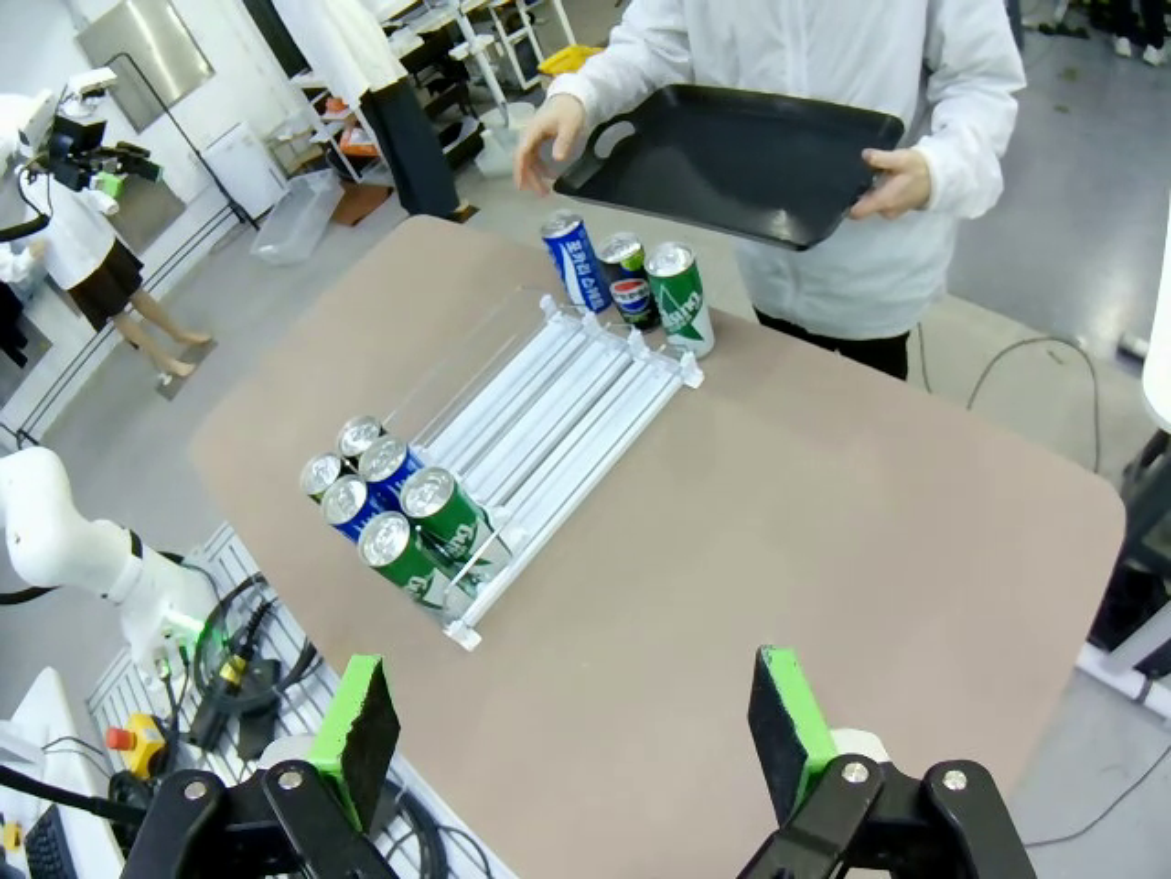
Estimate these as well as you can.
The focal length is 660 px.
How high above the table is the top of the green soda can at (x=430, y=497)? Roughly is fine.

approx. 145 millimetres

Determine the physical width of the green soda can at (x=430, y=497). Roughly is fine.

approx. 52 millimetres

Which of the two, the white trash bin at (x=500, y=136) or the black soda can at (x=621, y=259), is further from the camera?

the white trash bin

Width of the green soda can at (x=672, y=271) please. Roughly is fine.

approx. 48 millimetres

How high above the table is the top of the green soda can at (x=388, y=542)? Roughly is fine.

approx. 146 millimetres

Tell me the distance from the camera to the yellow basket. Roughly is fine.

approx. 2869 millimetres

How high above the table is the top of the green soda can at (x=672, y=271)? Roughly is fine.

approx. 131 millimetres

